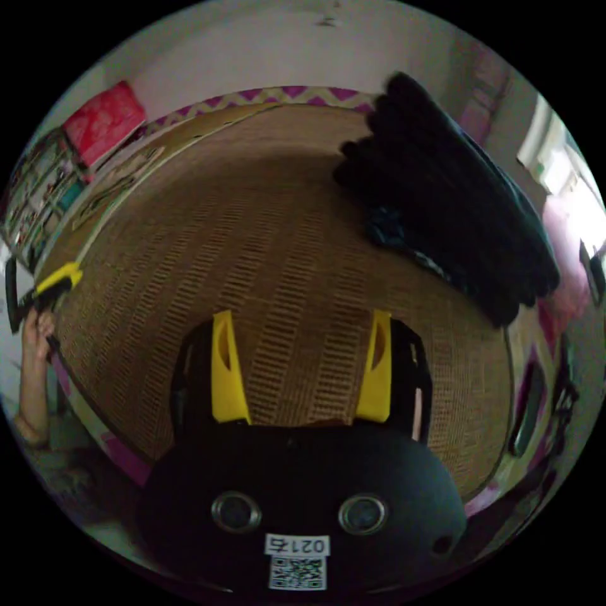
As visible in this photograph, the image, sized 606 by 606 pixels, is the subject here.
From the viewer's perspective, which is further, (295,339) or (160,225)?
(160,225)

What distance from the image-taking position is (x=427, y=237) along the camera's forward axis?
22.5 centimetres

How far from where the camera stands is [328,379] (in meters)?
0.187

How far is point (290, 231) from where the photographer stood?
264 mm

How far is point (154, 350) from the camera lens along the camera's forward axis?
0.189 metres

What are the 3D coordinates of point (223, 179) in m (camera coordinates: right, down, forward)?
(-0.194, -0.303, 0.332)

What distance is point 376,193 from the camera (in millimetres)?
235

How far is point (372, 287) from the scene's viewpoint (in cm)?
23.1

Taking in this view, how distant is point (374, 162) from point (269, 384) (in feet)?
1.097

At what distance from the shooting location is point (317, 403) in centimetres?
17.8

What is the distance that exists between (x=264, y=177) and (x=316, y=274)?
28.0 centimetres

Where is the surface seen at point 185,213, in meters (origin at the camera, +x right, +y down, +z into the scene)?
(-0.244, -0.194, 0.287)

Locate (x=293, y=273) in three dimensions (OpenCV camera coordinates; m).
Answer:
(-0.016, -0.047, 0.236)

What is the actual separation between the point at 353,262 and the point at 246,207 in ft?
0.705

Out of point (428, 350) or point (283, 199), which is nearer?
point (428, 350)

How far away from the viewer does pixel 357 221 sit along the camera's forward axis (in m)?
0.278

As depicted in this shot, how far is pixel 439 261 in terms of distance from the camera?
0.230 m

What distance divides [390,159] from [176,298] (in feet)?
1.201

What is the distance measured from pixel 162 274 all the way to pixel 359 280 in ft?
0.997

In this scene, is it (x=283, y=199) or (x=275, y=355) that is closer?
(x=275, y=355)

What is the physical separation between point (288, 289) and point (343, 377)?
0.126 meters
